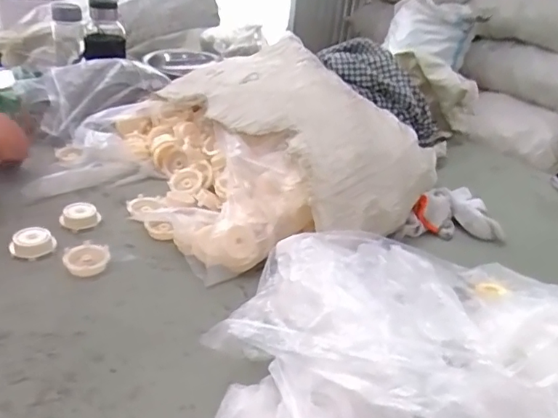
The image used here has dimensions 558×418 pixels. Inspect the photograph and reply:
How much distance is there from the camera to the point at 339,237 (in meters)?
0.593

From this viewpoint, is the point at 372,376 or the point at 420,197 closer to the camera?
the point at 372,376

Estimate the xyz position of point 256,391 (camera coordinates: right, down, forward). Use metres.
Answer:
(-0.020, 0.162, 0.450)

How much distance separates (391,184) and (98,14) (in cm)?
88.1

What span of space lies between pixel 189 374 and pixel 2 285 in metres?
0.273

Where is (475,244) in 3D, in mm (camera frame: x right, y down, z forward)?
(318, 58, 821)

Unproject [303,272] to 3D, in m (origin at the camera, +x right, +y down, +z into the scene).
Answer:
(0.022, 0.057, 0.452)

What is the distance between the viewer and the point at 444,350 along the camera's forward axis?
0.383 metres

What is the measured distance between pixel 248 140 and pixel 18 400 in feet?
1.575

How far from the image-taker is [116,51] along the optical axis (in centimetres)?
113.1

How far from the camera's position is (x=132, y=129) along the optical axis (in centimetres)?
96.4

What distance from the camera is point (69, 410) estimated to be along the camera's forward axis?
1.520ft

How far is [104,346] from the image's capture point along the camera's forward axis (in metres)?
0.534

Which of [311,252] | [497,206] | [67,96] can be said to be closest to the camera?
[311,252]

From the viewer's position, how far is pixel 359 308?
1.358 ft

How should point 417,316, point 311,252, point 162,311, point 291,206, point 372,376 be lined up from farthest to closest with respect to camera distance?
1. point 291,206
2. point 162,311
3. point 311,252
4. point 417,316
5. point 372,376

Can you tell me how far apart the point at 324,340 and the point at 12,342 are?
1.123 feet

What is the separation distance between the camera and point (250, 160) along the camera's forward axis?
28.56 inches

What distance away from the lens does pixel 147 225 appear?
73.5 cm

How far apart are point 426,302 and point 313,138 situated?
0.352 m

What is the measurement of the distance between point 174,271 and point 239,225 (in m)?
0.108

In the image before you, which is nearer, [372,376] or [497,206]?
[372,376]
